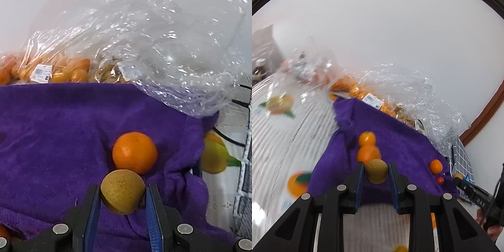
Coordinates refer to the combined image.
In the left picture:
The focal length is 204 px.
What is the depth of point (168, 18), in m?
0.246
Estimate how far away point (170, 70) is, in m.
0.268
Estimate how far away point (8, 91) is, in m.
0.307
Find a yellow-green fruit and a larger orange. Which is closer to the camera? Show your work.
Yellow-green fruit: at (123, 192), depth: about 11.7 cm
Larger orange: at (135, 152), depth: about 18.8 cm
Depths: 11.7 < 18.8
Answer: yellow-green fruit
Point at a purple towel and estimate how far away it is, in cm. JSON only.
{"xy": [52, 125], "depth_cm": 27.5}
